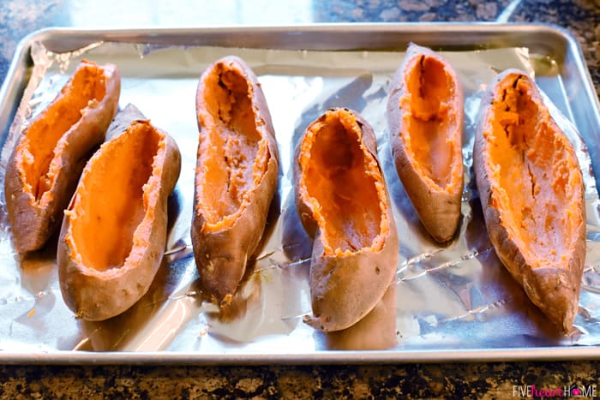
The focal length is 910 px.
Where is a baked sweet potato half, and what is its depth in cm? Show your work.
Pixel: (532, 195)
Edge pixels: (504, 72), (566, 331)
Span in the image = sqrt((566 - 504)**2 + (331 - 72)**2) = 266 px
Physical span ~ 18.0 cm
Distance = focal length * physical span / span in the image = 910 * 18.0 / 266 = 61.6 cm
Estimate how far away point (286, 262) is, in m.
0.614
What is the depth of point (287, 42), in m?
0.763
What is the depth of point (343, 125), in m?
0.635
